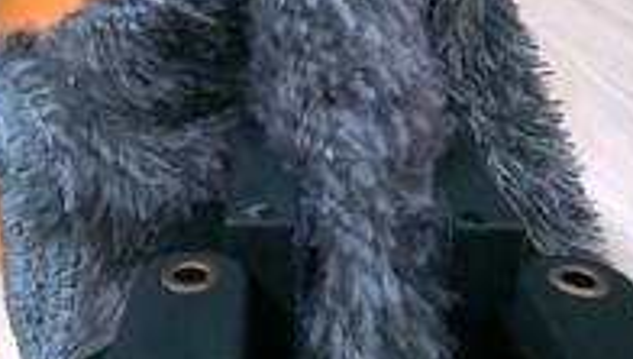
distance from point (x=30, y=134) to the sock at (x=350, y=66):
0.046 m
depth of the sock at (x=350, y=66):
0.082 m
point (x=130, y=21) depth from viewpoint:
0.095 m
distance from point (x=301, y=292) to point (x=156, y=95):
0.039 m
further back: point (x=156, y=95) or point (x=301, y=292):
point (x=156, y=95)
